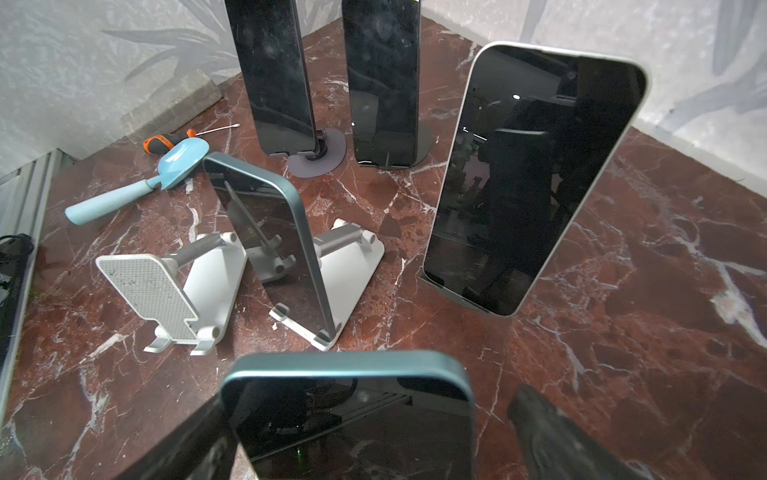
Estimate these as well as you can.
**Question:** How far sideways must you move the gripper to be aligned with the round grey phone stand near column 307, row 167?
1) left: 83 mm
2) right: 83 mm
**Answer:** 1)

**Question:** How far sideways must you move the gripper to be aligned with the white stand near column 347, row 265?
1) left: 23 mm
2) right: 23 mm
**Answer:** 1)

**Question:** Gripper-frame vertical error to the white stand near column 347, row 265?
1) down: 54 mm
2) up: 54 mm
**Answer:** 1)

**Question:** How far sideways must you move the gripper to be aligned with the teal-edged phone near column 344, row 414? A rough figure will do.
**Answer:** Left: 7 mm

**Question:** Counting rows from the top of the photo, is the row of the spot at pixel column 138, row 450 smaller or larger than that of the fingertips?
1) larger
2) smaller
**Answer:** 1)

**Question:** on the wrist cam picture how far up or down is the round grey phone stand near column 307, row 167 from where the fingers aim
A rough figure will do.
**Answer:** Up: 9 mm

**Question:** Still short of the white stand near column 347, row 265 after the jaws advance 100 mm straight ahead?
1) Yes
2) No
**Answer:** 1)

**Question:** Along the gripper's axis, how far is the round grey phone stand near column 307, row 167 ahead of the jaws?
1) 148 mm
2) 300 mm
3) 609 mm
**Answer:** 2)

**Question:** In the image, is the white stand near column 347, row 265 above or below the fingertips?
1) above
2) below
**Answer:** 1)

